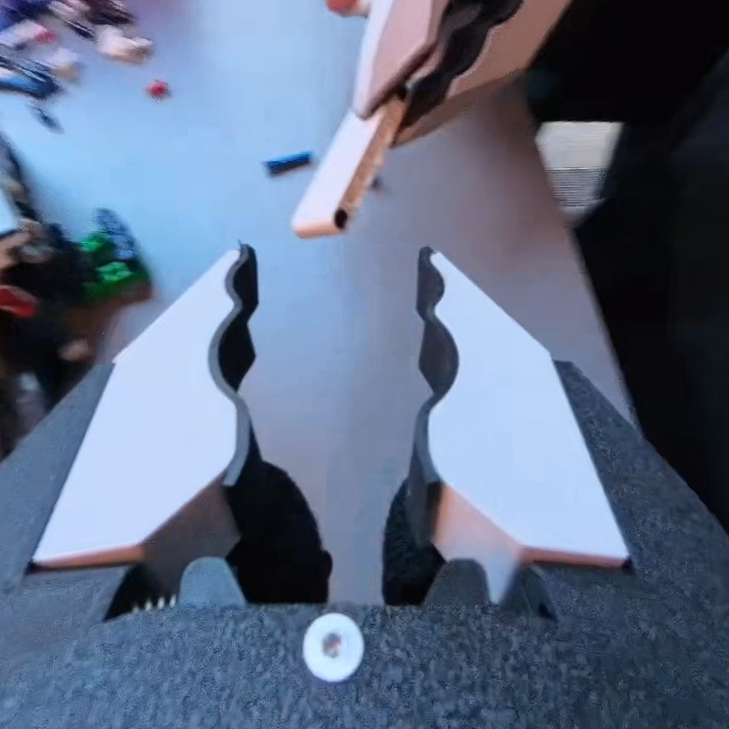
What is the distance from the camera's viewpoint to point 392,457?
0.186 metres

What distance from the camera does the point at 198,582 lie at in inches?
2.38

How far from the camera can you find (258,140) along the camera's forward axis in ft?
0.780

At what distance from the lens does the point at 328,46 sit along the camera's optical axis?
26.8 cm

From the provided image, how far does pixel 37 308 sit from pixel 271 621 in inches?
6.98

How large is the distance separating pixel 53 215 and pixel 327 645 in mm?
232

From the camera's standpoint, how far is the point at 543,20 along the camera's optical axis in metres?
0.157

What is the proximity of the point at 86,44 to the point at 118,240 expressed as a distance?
0.165 m

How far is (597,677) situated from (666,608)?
0.016 m

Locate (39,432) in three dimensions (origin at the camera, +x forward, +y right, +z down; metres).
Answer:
(0.079, -0.053, 0.011)

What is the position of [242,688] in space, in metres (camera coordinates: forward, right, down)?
(0.050, -0.012, 0.030)

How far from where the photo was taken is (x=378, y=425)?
0.623ft

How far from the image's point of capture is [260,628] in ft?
0.178

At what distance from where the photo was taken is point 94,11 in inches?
10.21

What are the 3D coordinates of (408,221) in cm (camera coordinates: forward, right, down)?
(22.6, 2.0, -6.9)

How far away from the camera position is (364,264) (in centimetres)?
21.5
